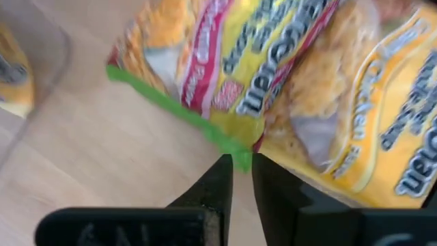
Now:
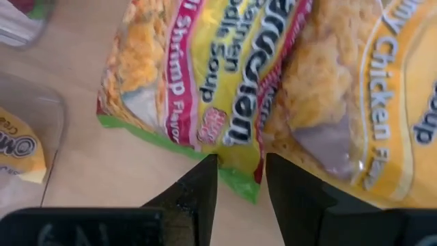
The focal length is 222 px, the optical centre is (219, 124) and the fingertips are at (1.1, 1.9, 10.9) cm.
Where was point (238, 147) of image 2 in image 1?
[247, 117]
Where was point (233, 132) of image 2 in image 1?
[247, 103]
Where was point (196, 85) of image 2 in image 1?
[220, 57]
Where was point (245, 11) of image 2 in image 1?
[280, 5]
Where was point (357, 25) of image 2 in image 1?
[359, 47]
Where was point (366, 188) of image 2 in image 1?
[335, 178]
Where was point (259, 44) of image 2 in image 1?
[286, 35]
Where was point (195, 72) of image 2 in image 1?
[222, 45]
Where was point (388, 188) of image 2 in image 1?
[352, 180]
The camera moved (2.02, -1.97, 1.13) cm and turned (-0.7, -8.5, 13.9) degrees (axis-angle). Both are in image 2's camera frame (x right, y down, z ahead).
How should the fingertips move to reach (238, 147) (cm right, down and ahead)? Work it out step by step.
Same point in image 1: (247, 117)
Lens distortion: small
Corrected for the turn = (247, 117) rotated by (0.7, 8.5, -13.9) degrees = (278, 103)
Shift in y = 103 - 147 = -44 px
Pixels from centre = 103 - 124 = -21 px
Depth = (focal length * move down - pixels from centre * move ahead) / shift = (222 * (-1.97) - (-21) * 1.13) / (-44) = (-437.34 - (-23.73)) / (-44) = -413.61 / (-44) = 9.4 cm
Right of the camera = (x - centre x) * depth / focal length = (238 - 219) * 9.4 / 222 = 0.8 cm
Down from the camera = (y - centre y) * depth / focal length = (147 - 124) * 9.4 / 222 = 1.0 cm
Offset = (right, down, depth) - fingertips = (0.8, 1.0, 9.4) - (1.1, 1.9, 10.9) = (-0.3, -0.9, -1.5) cm
Between the fingers? maybe
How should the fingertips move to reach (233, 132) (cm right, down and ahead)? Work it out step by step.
Same point in image 1: (247, 103)
Lens distortion: small
Corrected for the turn = (247, 103) rotated by (0.7, 8.5, -13.9) degrees = (275, 89)
Shift in y = 89 - 132 = -43 px
Pixels from centre = 89 - 124 = -35 px
Depth = (focal length * move down - pixels from centre * move ahead) / shift = (222 * (-1.97) - (-35) * 1.13) / (-43) = (-437.34 - (-39.55)) / (-43) = -397.79 / (-43) = 9.3 cm
Right of the camera = (x - centre x) * depth / focal length = (233 - 219) * 9.3 / 222 = 0.6 cm
Down from the camera = (y - centre y) * depth / focal length = (132 - 124) * 9.3 / 222 = 0.3 cm
Offset = (right, down, depth) - fingertips = (0.6, 0.3, 9.3) - (1.1, 1.9, 10.9) = (-0.5, -1.6, -1.6) cm
Between the fingers? no
